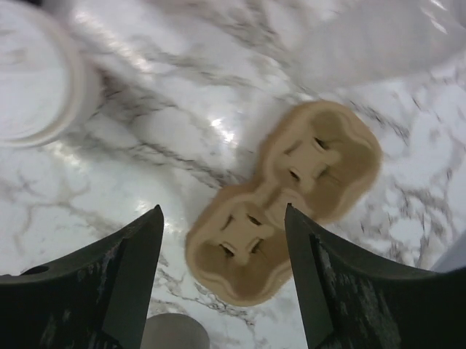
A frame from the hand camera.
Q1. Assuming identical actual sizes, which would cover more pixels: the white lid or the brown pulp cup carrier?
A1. The white lid

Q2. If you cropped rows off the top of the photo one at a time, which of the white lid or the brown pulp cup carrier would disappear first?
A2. The white lid

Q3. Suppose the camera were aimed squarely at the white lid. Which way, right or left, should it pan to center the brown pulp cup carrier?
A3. Right

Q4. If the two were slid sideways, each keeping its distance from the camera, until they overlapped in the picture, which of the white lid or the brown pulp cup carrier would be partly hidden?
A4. The brown pulp cup carrier

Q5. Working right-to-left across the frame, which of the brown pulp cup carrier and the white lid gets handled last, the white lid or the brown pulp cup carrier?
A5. The white lid

